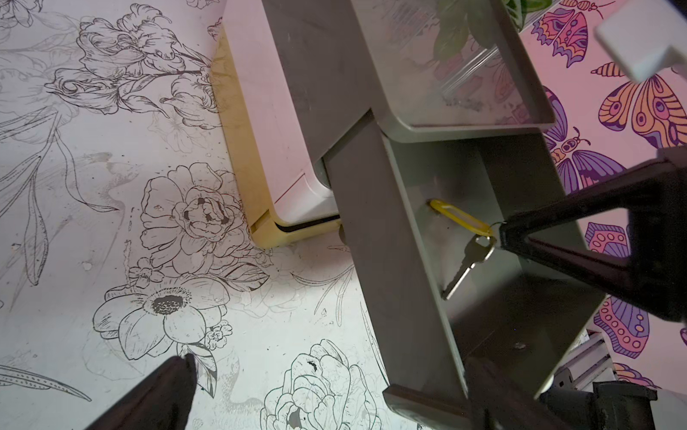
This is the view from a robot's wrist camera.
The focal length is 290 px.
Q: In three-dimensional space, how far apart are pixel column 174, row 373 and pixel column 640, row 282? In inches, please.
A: Approximately 7.4 in.
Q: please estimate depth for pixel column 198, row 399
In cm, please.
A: Around 23.3 cm.
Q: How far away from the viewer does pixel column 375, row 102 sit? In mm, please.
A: The camera is 132 mm from pixel column 375, row 102.
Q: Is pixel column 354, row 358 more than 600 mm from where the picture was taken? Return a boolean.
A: False
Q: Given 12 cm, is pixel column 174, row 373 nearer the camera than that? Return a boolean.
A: True
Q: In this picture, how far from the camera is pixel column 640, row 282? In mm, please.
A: Roughly 133 mm.
